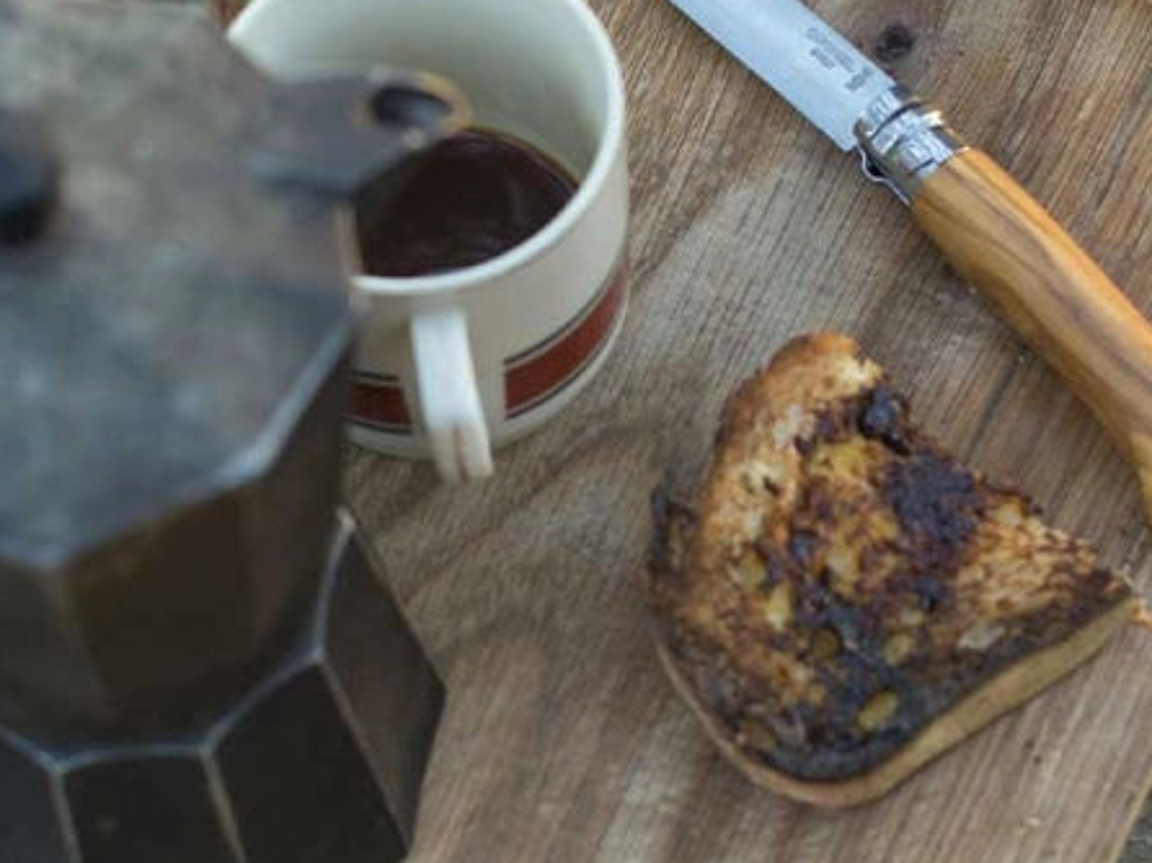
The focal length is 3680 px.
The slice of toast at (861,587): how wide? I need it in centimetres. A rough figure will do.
8 centimetres.
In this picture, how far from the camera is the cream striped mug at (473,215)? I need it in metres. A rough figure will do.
0.73 metres.
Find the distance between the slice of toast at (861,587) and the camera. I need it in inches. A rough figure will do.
28 inches.
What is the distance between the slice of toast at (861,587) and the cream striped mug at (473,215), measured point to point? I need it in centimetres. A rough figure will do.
11 centimetres.
